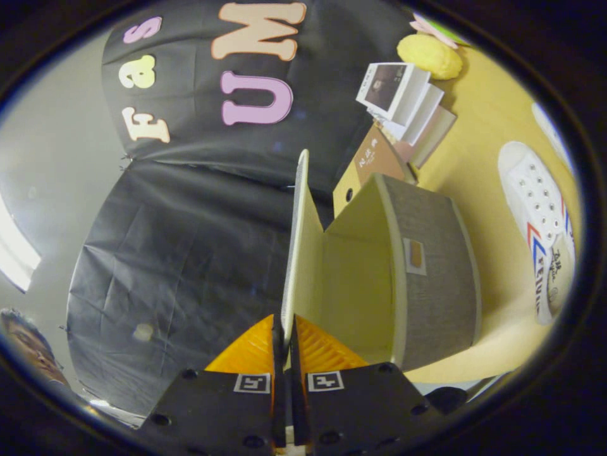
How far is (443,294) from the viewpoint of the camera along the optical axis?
175 millimetres

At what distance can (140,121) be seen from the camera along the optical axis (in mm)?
724

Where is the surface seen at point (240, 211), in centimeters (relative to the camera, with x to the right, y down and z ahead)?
(-30.7, -9.3, 98.3)

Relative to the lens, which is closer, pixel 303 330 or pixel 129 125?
pixel 303 330

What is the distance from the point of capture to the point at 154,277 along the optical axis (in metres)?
0.707

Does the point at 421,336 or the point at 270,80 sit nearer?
the point at 421,336

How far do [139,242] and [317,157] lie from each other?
0.986 m

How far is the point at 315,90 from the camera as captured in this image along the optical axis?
65.0cm

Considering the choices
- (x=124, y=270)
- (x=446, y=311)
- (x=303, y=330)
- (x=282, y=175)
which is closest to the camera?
(x=303, y=330)

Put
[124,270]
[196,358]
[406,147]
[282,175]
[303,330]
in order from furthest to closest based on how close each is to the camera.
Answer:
1. [282,175]
2. [124,270]
3. [196,358]
4. [406,147]
5. [303,330]

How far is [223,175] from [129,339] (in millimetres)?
1063

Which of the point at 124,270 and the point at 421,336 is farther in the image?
the point at 124,270

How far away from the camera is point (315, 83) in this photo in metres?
0.619

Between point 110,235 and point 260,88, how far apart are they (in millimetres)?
1095

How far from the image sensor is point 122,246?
0.733 metres

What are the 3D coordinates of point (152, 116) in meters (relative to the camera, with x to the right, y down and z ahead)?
(-0.757, -0.691, 0.708)

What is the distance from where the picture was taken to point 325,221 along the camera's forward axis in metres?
0.988

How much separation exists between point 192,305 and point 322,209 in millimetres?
777

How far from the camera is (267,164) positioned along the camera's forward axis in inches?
39.89

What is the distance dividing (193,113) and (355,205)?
930mm

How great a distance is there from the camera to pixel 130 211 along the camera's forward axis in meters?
0.838

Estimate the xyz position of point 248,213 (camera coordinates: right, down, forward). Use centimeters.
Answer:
(-26.6, -8.5, 98.9)

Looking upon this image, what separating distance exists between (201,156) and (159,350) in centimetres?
111.6
